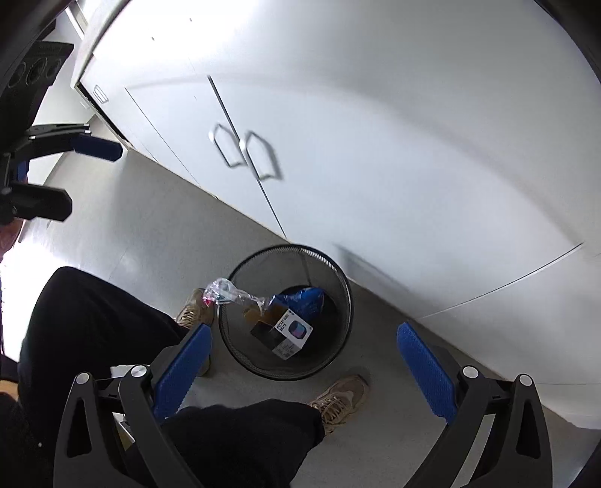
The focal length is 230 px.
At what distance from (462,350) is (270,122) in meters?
0.78

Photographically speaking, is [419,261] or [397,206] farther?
[419,261]

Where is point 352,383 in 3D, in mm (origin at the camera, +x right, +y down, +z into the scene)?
(140, 348, 567)

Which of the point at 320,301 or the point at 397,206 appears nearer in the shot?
the point at 397,206

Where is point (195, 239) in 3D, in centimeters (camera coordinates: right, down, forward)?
(-42.2, -7.4, 84.5)

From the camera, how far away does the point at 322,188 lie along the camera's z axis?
1.133ft

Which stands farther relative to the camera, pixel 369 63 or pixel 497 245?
pixel 497 245

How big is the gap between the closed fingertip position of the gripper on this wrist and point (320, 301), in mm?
524

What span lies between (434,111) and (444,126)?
15 millimetres

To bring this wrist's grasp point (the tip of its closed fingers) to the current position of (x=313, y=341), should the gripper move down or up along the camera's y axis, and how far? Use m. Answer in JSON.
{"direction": "down", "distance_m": 0.202}

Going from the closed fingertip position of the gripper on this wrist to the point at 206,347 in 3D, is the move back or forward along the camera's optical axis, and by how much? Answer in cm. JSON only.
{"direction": "back", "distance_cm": 2.8}

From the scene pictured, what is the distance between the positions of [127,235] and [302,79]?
1.16 meters

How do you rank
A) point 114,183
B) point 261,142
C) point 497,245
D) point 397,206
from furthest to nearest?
point 114,183
point 261,142
point 397,206
point 497,245

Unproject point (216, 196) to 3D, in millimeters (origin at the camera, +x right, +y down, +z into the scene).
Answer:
(-331, -238, 833)

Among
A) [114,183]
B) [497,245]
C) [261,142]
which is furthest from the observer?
[114,183]

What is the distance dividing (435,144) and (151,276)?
1.01 m

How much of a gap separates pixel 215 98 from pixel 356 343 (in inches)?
27.12

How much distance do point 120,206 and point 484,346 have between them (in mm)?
1718

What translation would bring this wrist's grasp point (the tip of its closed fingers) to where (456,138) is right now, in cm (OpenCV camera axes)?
(11.6, -12.7, 0.0)

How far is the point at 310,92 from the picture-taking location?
0.585 ft

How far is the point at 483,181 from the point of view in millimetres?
143

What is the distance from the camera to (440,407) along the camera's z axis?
0.06m

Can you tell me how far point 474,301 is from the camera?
12.57 inches

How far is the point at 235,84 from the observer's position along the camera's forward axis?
0.695 feet

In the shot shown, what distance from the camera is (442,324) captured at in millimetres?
503

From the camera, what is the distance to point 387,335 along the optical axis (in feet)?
2.12

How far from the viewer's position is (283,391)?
637 mm
